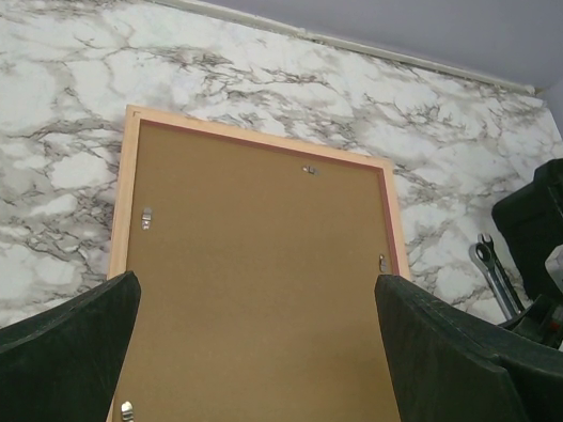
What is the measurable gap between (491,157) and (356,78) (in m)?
0.266

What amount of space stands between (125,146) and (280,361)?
0.262 meters

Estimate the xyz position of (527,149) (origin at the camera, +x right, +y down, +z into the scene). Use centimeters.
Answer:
(43.7, -11.0, 75.0)

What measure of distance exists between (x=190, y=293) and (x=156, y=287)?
0.032 meters

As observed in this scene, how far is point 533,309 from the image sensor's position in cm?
32.6

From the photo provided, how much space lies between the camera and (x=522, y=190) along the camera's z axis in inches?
23.12

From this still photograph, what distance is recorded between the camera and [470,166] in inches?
26.13

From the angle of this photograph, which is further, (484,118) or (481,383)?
(484,118)

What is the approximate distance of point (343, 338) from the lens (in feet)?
1.436

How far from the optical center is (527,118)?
2.602 feet

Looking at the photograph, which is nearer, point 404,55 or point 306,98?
point 306,98

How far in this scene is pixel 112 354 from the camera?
123 mm

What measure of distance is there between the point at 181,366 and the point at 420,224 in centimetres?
36.4

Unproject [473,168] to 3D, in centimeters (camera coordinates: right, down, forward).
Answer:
(30.3, -6.7, 66.4)

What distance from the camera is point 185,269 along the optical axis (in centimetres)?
40.0

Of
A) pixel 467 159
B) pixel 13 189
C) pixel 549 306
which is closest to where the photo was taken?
pixel 549 306

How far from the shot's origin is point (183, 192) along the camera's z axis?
1.420ft

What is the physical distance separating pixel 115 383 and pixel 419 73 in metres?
0.708

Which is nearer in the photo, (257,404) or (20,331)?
(20,331)

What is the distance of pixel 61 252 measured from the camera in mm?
370

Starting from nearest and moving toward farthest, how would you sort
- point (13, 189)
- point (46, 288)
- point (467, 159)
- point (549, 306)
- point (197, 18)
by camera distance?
point (549, 306)
point (46, 288)
point (13, 189)
point (197, 18)
point (467, 159)

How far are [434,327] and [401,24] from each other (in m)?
0.675

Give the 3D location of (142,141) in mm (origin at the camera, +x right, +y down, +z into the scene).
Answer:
(-145, -72, 439)
